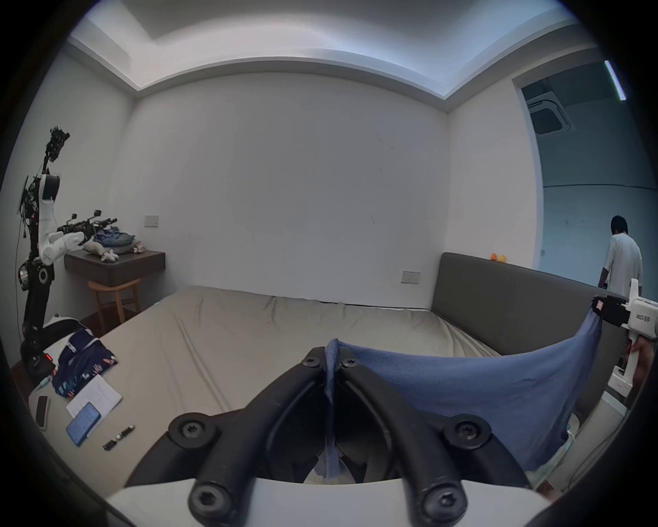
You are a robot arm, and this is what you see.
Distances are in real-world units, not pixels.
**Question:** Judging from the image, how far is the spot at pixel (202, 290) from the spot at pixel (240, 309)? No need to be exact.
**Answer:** 435 millimetres.

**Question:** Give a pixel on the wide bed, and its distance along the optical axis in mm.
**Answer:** (249, 342), 771 millimetres

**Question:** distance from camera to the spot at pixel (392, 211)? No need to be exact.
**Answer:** 1361 millimetres.

